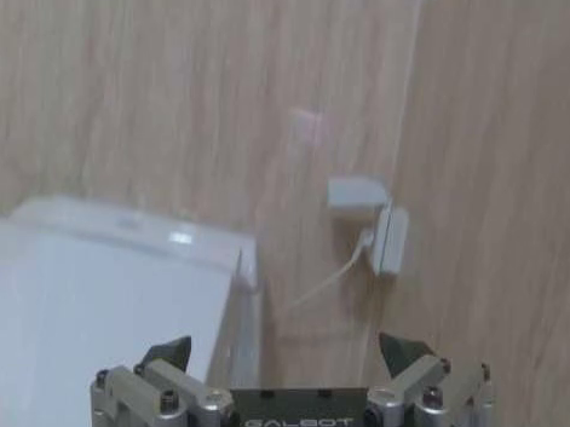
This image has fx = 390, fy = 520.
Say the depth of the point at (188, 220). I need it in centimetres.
Roughly 90.4 centimetres.
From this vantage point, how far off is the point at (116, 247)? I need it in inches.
That's 22.2 inches.
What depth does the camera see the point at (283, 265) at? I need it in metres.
About 0.923 metres from the camera.
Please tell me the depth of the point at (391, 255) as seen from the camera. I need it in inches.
The depth is 30.2 inches.
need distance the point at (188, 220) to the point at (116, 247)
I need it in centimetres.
They're about 34.2 centimetres apart.
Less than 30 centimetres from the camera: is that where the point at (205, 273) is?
No.
